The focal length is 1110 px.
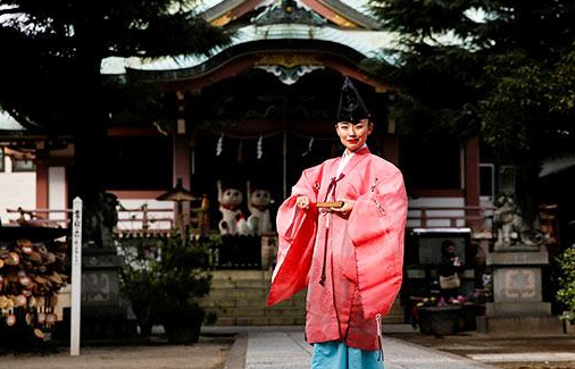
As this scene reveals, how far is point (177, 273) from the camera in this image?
1503 centimetres

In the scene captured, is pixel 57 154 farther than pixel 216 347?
Yes

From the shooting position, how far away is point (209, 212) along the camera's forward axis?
2758 cm

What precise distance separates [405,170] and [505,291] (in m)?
9.71

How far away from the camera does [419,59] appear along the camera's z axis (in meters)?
19.0

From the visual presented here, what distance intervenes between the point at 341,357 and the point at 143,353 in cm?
697

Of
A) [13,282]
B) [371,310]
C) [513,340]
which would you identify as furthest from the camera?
[513,340]

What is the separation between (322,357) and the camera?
677 cm

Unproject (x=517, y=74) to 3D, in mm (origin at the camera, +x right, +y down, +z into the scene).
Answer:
(3293, -1577, 15815)

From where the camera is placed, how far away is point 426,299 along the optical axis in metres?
19.0

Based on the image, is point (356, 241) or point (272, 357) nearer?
point (356, 241)

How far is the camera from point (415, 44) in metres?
19.7

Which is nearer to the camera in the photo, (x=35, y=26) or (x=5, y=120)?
(x=35, y=26)

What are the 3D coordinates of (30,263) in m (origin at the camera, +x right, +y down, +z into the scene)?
(-2.91, 0.90, 12.56)

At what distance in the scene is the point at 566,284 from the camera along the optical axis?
13.6 m

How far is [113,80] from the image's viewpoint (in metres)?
18.0

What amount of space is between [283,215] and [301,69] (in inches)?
685

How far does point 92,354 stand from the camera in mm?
13042

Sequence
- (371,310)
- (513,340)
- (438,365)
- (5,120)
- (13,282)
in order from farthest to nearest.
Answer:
1. (5,120)
2. (513,340)
3. (13,282)
4. (438,365)
5. (371,310)

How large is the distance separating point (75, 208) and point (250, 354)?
2895 millimetres

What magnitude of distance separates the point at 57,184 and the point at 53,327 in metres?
13.2

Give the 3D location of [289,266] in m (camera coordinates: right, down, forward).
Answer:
(0.01, 0.53, 7.15)

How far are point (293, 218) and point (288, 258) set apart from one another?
259 millimetres
